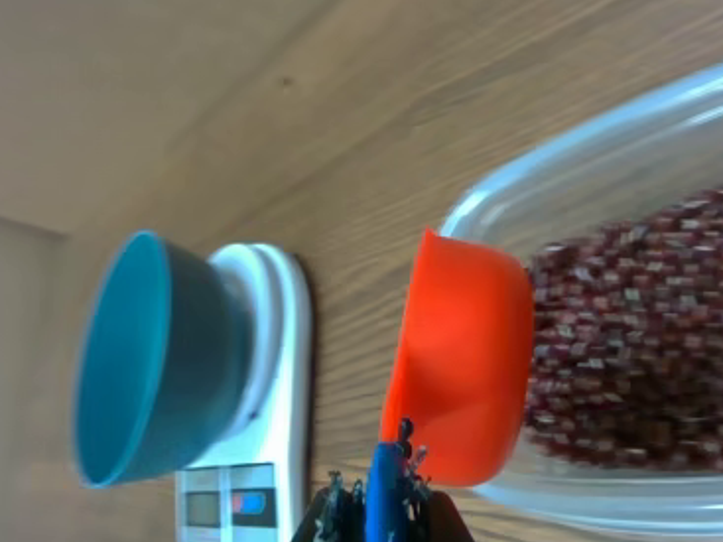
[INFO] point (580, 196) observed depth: 221 mm.
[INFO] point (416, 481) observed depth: 87 mm.
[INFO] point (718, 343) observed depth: 196 mm.
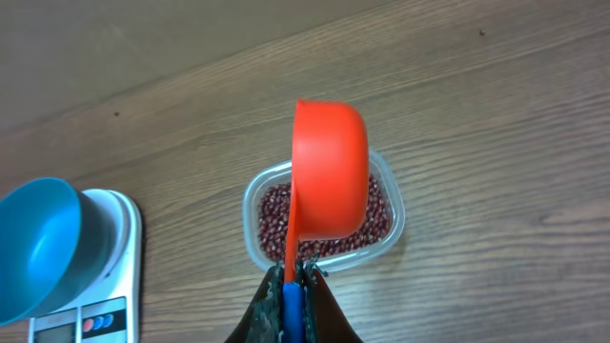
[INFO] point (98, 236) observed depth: 370 mm.
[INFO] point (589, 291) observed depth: 286 mm.
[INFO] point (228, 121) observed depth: 482 mm.
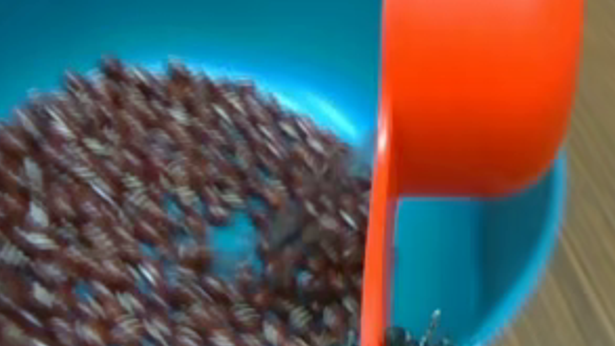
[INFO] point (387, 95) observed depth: 97 mm.
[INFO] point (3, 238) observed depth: 180 mm.
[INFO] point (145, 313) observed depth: 174 mm.
